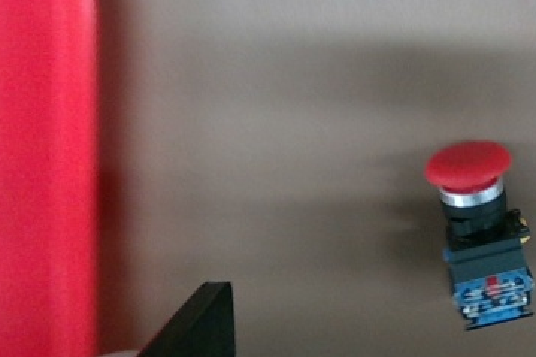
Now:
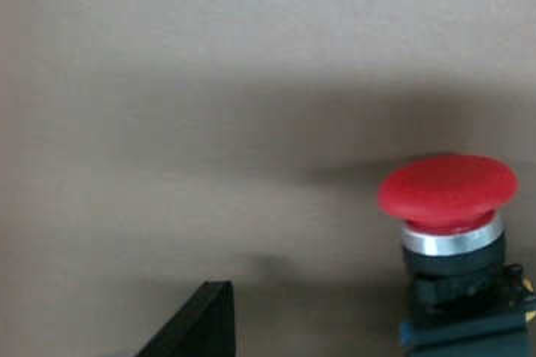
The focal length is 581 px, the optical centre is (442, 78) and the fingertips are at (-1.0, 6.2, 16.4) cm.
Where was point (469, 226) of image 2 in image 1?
[482, 187]
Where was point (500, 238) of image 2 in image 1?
[503, 192]
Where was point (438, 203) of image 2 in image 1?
[462, 175]
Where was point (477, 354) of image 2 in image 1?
[492, 264]
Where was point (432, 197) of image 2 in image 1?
[458, 171]
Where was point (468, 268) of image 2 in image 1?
[483, 213]
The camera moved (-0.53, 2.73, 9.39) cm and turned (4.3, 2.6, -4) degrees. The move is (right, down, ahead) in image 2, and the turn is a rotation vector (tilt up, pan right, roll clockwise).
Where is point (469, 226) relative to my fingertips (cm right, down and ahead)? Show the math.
Match in image 1: (482, 187)
Lens distortion: small
Corrected for the turn = (482, 187) rotated by (-4.3, -2.6, 4) degrees = (447, 234)
Parallax in x = 447 - 469 = -22 px
Pixels from centre = 447 - 442 = 5 px
Depth = (focal length * move right - pixels from centre * move ahead) / parallax = (581 * (-0.53) - 5 * 9.39) / (-22) = (-307.93 - 46.95) / (-22) = -354.88 / (-22) = 16.1 cm
Right of the camera = (x - centre x) * depth / focal length = (469 - 442) * 16.1 / 581 = 0.7 cm
Down from the camera = (y - centre y) * depth / focal length = (226 - 78) * 16.1 / 581 = 4.1 cm
Offset = (right, down, depth) - fingertips = (0.7, 4.1, 16.1) - (-1.0, 6.2, 16.4) = (1.7, -2.1, -0.3) cm
Between the fingers? no
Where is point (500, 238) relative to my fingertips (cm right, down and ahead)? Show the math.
Match in image 1: (503, 192)
Lens distortion: small
Corrected for the turn = (503, 192) rotated by (-4.3, -2.6, 4) degrees = (468, 241)
Parallax in x = 468 - 500 = -32 px
Pixels from centre = 468 - 442 = 26 px
Depth = (focal length * move right - pixels from centre * move ahead) / parallax = (581 * (-0.53) - 26 * 9.39) / (-32) = (-307.93 - 244.14) / (-32) = -552.07 / (-32) = 17.3 cm
Right of the camera = (x - centre x) * depth / focal length = (500 - 442) * 17.3 / 581 = 1.7 cm
Down from the camera = (y - centre y) * depth / focal length = (238 - 78) * 17.3 / 581 = 4.8 cm
Offset = (right, down, depth) - fingertips = (1.7, 4.8, 17.3) - (-1.0, 6.2, 16.4) = (2.7, -1.4, 0.9) cm
Between the fingers? maybe
